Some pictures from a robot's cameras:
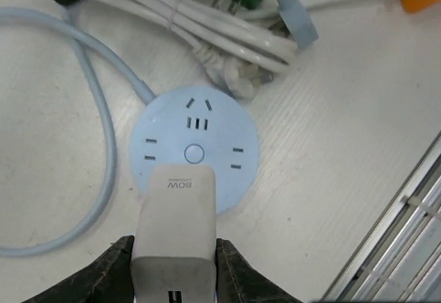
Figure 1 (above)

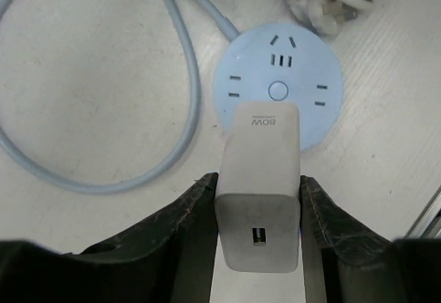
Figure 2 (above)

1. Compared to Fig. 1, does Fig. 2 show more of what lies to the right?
no
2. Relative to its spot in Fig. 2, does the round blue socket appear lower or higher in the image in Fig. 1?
lower
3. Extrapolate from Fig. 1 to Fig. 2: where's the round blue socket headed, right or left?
right
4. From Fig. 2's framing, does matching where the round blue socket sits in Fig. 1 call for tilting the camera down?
no
